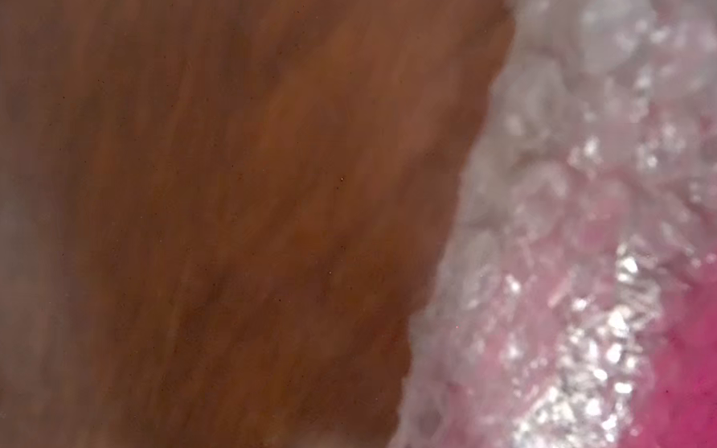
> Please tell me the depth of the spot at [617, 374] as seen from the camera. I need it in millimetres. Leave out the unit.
75
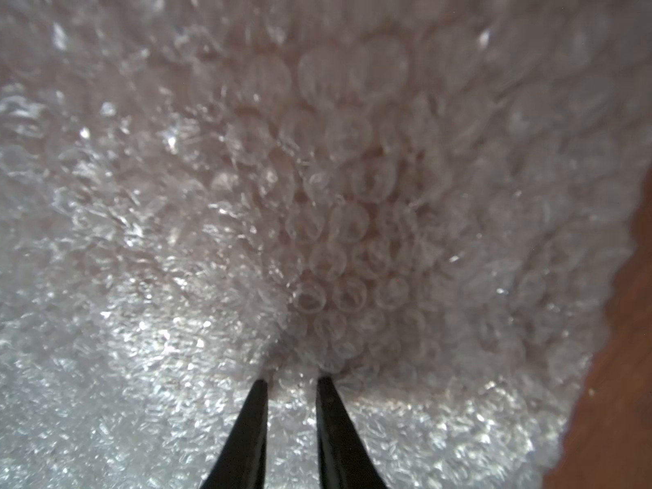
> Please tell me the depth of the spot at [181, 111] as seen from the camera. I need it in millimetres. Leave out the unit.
60
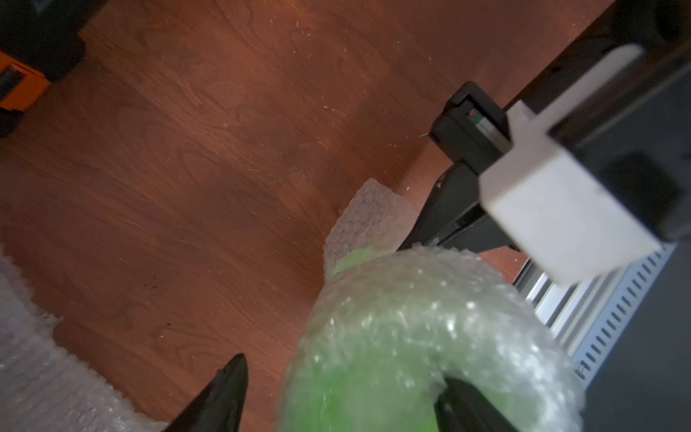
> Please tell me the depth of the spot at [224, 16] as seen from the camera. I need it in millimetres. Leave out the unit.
219
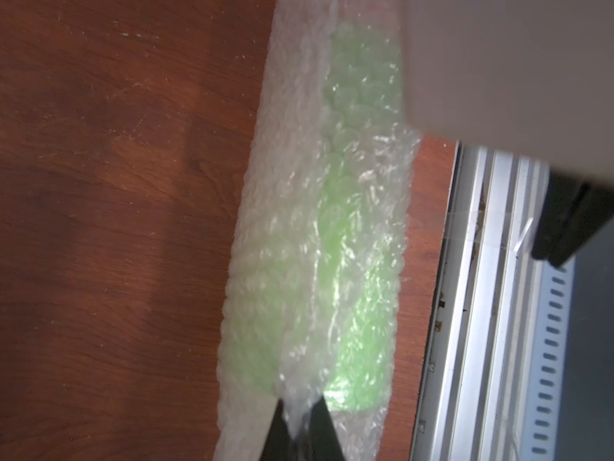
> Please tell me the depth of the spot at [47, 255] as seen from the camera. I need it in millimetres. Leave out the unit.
149
